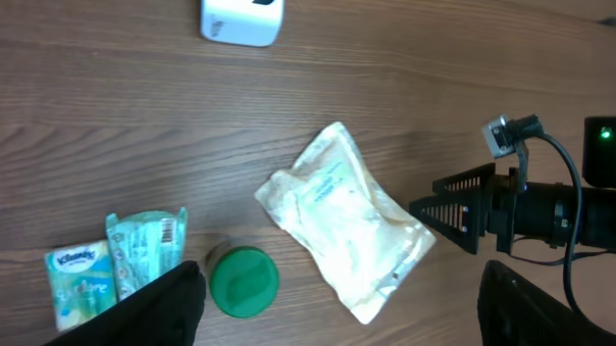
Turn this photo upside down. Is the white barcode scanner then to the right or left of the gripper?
Right

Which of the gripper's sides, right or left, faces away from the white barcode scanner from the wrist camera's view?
Right

